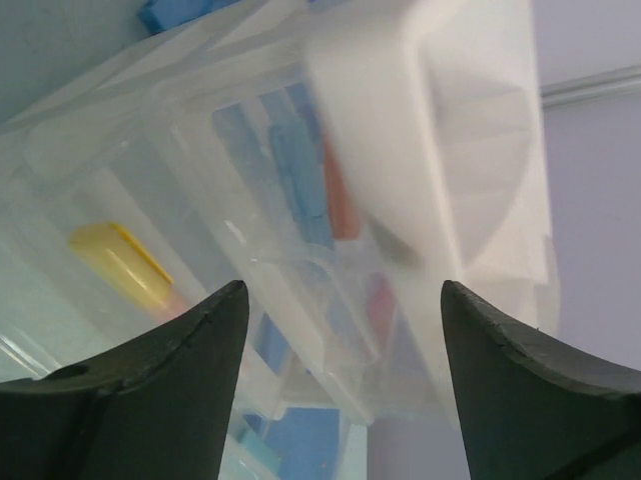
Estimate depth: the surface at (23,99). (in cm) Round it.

About 25 cm

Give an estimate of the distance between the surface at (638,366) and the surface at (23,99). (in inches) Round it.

About 27 in

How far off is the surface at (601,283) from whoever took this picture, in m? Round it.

About 0.57 m

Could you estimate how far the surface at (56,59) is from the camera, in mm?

About 270 mm

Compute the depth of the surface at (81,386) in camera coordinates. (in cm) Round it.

About 7 cm

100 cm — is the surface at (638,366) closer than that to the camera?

Yes

